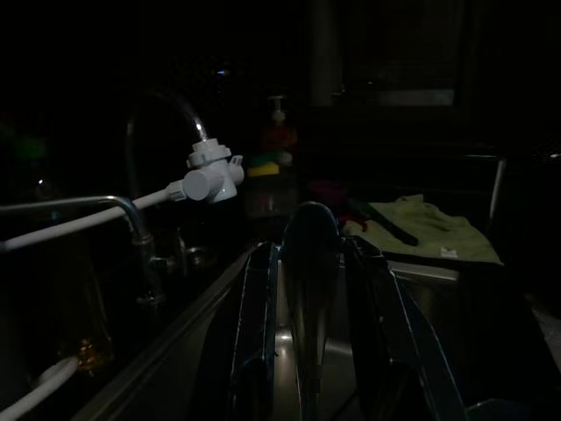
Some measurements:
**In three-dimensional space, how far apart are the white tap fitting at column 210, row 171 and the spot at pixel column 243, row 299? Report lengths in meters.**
0.268

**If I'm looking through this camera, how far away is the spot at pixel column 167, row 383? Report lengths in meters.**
0.451

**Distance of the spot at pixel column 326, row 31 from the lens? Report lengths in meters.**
0.826

